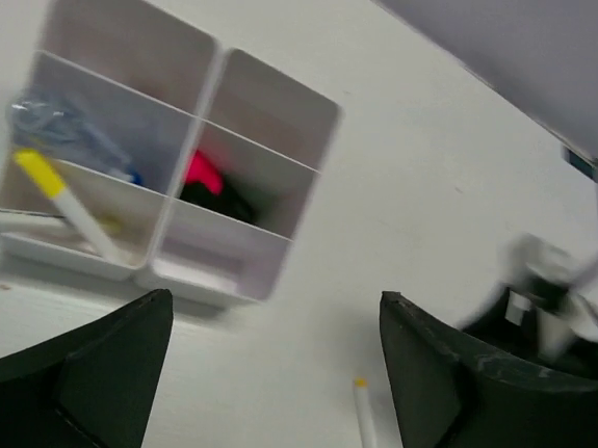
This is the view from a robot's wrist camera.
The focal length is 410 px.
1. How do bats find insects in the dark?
Most insect-eating bats use echolocation, making calls and listening for the echoes.
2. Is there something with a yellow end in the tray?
Yes, a white stick-like item
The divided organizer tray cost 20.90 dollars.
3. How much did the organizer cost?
20.90 dollars
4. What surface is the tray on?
It is on a plain, pale, flat surface.
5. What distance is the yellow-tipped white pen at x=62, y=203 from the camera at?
about 10.2 inches
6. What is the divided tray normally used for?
Sorting and storing small items
